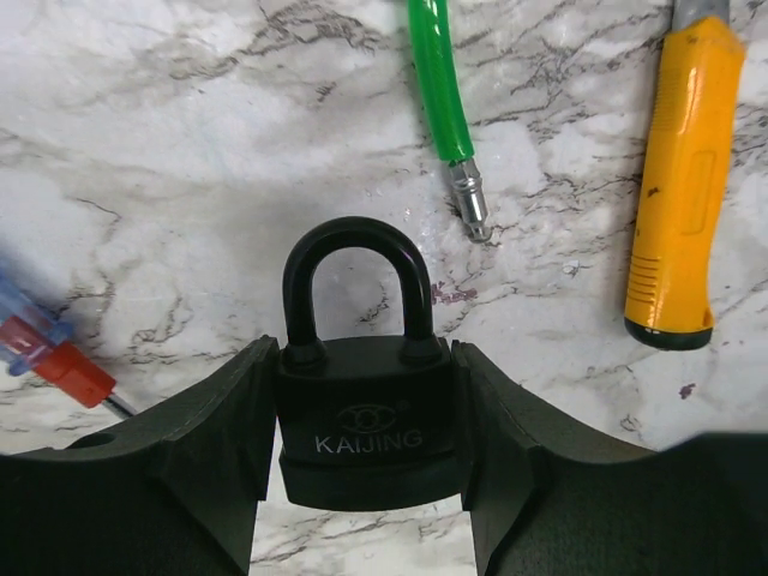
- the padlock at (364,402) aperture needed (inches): 1.9
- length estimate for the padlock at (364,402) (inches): 3.5
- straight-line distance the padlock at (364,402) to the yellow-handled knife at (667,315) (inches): 5.3
